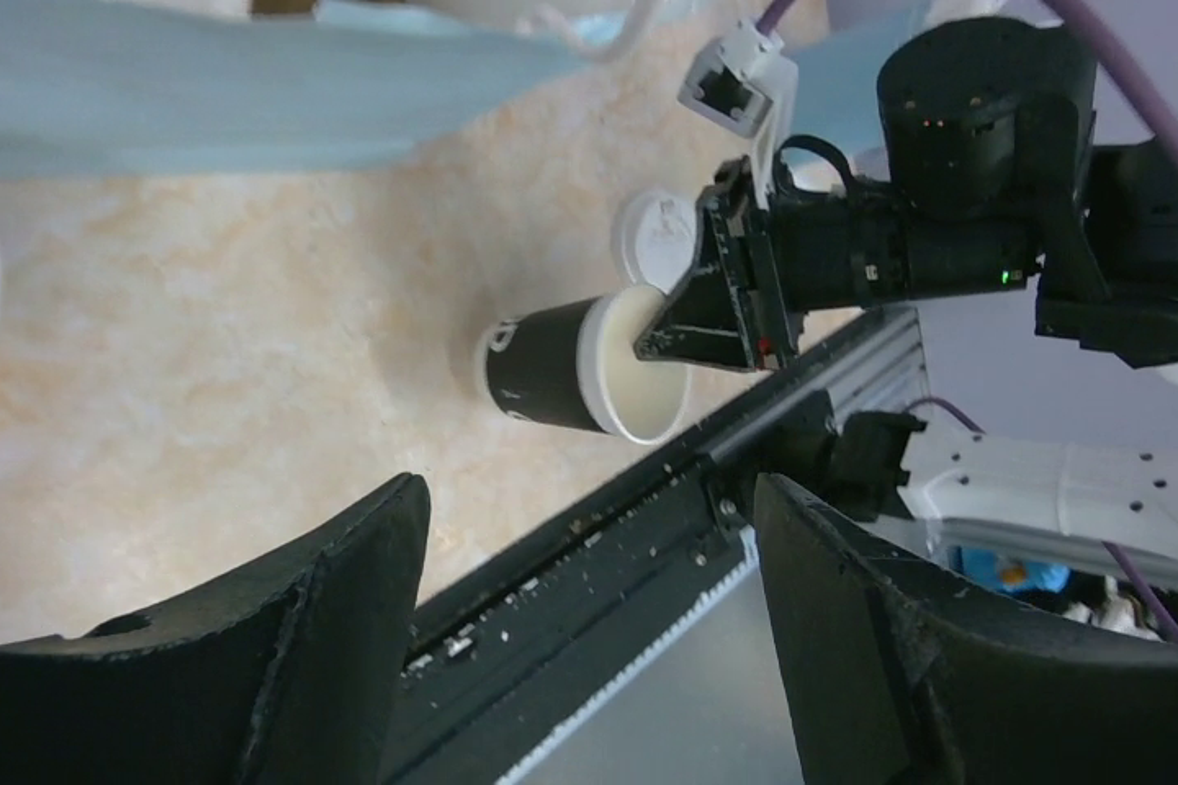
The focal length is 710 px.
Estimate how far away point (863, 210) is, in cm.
32.3
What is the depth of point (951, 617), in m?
0.07
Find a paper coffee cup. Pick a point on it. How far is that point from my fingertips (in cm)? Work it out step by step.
Where the fingertips would meet: pixel (589, 484), depth ≈ 14.9 cm
Paper coffee cup: pixel (565, 376), depth ≈ 37.9 cm
Forward = object depth − fingertip depth = 37.9 − 14.9 = 23.0 cm
Right of the fingertips ≈ -1.3 cm
Down from the fingertips ≈ -2.8 cm
Total distance = √(forward² + right² + down²) = √(23.0² + (-1.3)² + (-2.8)²) = 23.2 cm
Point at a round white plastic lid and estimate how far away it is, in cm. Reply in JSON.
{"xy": [656, 219], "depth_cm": 56.0}
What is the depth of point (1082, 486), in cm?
46.3
